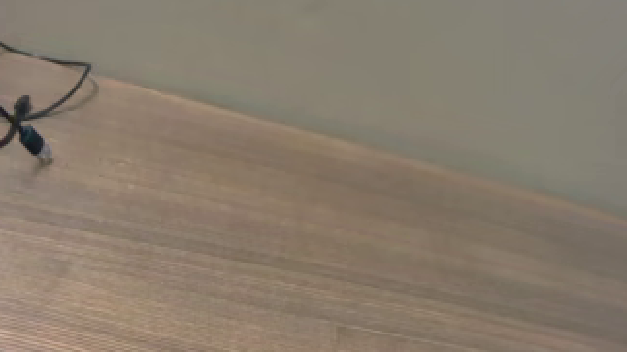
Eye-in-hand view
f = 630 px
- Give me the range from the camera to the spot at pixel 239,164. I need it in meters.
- 0.528 m
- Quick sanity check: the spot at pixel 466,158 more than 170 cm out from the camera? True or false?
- false
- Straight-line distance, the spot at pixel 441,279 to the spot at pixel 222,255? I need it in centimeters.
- 16.6 cm
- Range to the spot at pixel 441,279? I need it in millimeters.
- 468 mm
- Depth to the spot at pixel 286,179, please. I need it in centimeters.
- 52.7 cm
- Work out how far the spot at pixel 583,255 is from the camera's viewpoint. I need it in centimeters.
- 57.6 cm
